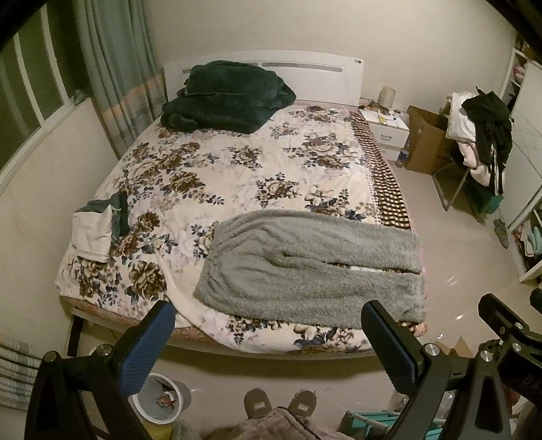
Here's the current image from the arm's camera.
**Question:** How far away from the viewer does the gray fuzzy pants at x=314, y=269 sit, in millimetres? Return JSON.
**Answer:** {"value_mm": 752}

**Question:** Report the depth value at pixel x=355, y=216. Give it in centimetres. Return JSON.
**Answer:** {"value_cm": 92.4}

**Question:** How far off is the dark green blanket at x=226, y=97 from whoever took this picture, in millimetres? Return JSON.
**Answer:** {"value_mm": 1342}

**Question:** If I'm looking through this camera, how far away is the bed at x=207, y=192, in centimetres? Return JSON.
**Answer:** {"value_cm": 100.7}

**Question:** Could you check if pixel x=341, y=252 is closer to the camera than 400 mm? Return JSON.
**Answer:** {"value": false}

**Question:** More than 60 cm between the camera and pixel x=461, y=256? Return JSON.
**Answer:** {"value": true}

